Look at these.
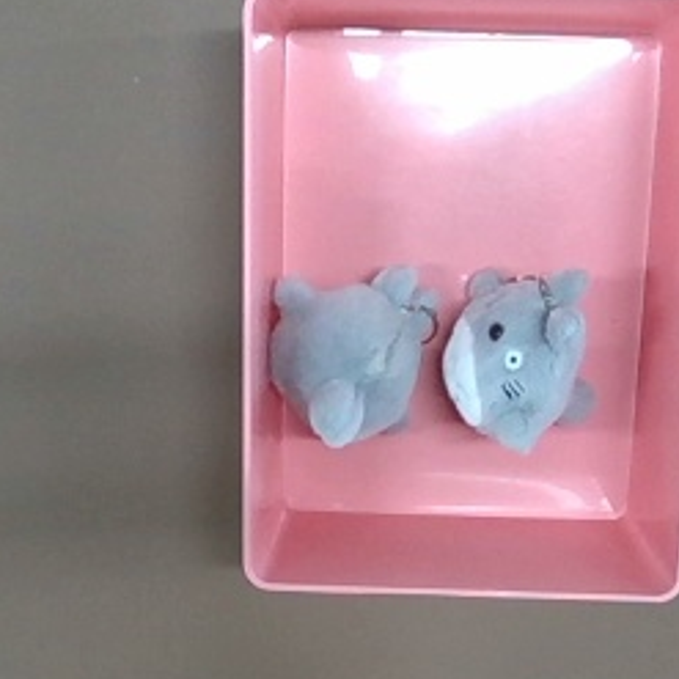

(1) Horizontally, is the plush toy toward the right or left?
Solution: right
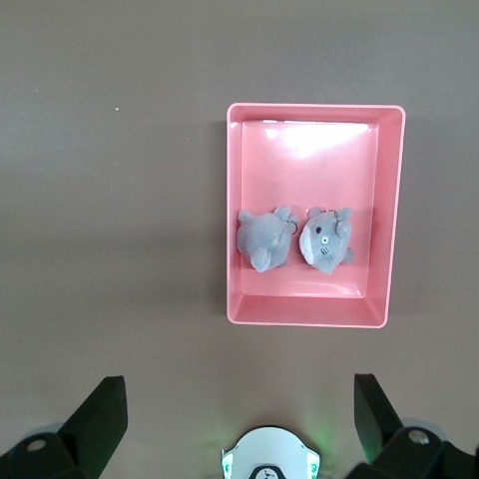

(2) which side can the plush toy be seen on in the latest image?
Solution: right
